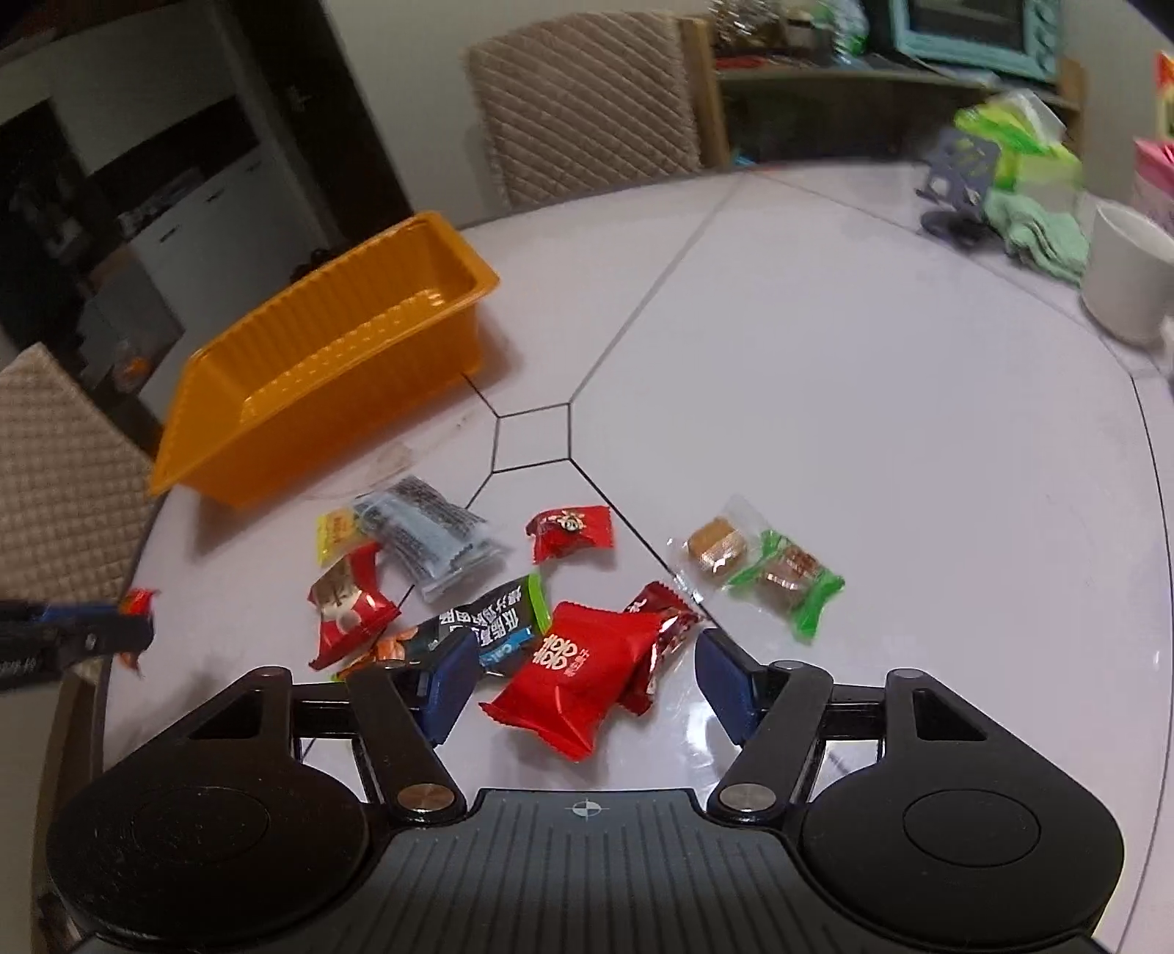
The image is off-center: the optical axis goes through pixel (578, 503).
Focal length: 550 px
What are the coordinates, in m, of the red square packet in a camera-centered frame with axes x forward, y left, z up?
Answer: [0.186, 0.002, -0.057]
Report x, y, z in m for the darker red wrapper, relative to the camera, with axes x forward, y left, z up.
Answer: [0.208, -0.031, -0.052]
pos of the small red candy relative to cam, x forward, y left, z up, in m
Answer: [0.245, 0.006, -0.011]
